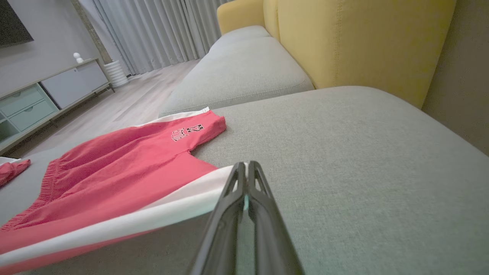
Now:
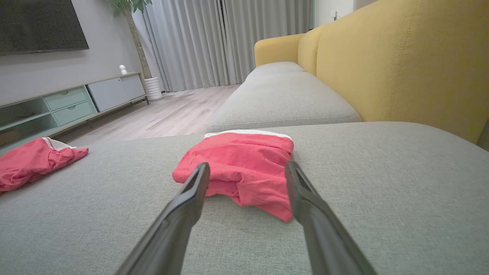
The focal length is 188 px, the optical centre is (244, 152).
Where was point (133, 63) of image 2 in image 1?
[89, 48]
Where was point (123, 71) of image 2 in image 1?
[79, 60]
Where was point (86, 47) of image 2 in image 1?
[30, 39]
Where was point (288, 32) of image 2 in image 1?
out of view
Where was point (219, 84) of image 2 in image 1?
[187, 59]
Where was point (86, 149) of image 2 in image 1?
[27, 161]
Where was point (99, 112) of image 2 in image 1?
[61, 109]
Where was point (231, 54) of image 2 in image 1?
[194, 24]
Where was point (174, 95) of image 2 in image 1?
[141, 78]
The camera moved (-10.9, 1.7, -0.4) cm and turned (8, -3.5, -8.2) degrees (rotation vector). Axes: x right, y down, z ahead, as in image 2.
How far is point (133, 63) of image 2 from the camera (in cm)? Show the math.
Same point in image 1: (89, 48)
Lens distortion: too large to triangulate
Estimated depth: about 312.1 cm
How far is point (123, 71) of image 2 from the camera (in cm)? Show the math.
Same point in image 1: (79, 60)
Lens distortion: too large to triangulate
Estimated depth: about 276.3 cm
